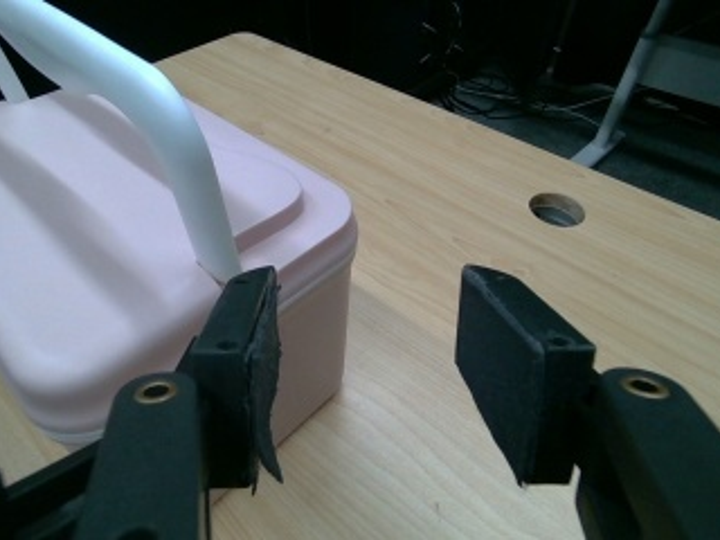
What depth would a depth sensor at the camera report for the box at pixel (77, 246)?
roughly 0.180 m
Depth check: is the spot at (523, 68) in front of the spot at (547, 347) from the camera's point of view? Return a boolean.
false
From where the camera is, is the spot at (307, 408) the more distant one compared to the spot at (64, 210)? Return a boolean.
true
